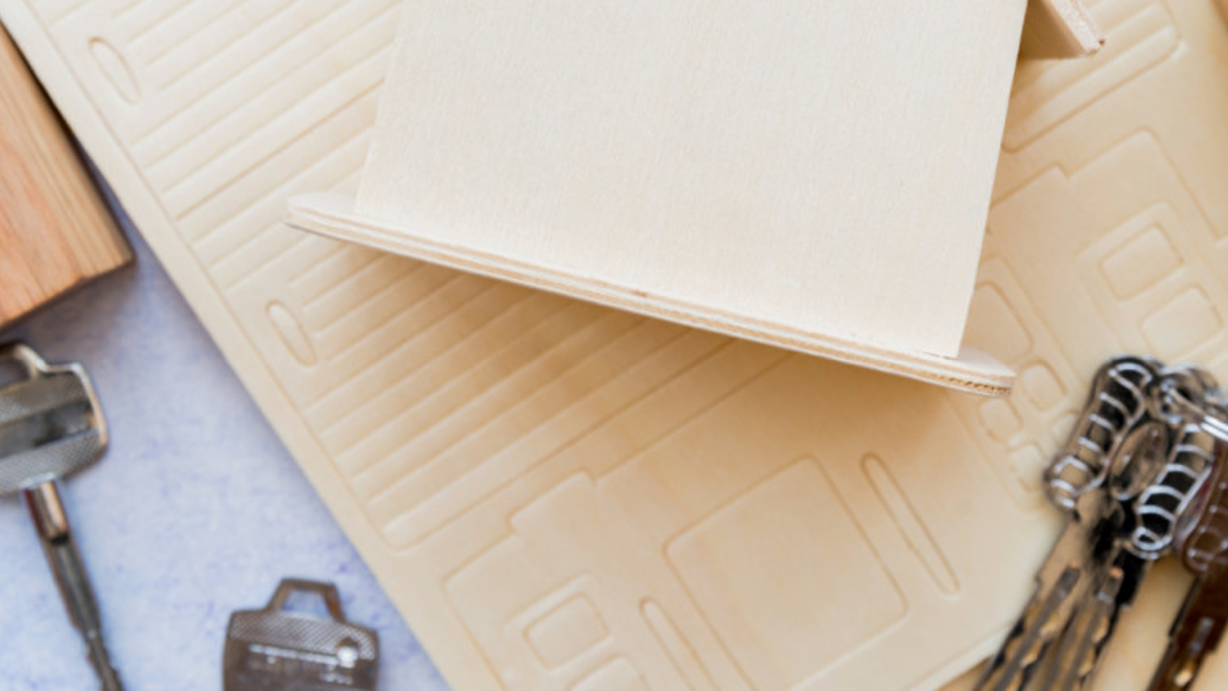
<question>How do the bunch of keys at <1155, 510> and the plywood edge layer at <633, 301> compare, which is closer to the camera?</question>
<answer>plywood edge layer</answer>
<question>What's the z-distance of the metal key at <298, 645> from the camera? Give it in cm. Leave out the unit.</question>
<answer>21</answer>
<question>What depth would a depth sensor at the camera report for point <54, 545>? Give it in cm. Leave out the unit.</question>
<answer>21</answer>
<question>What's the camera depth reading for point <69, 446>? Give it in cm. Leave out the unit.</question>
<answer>21</answer>
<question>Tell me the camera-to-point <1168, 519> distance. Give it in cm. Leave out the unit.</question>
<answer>20</answer>
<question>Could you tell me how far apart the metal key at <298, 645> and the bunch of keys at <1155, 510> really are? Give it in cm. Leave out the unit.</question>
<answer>14</answer>
